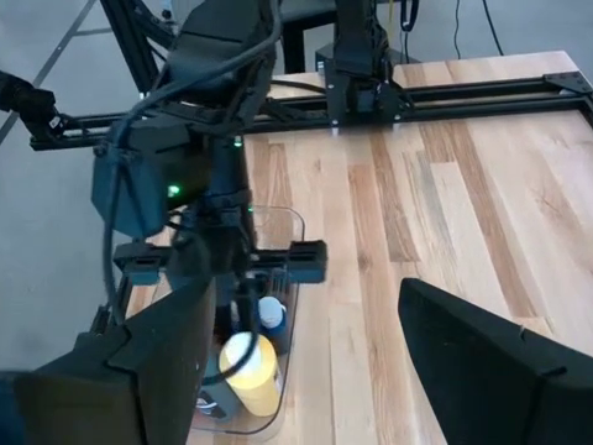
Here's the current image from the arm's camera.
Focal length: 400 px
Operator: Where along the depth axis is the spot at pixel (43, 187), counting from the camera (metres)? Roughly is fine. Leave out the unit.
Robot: 1.9
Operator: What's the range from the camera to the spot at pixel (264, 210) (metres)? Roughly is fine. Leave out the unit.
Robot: 0.6
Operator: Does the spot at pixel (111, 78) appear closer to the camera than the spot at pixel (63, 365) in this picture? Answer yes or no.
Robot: no
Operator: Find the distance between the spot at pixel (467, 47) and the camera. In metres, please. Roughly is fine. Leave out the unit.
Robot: 2.4
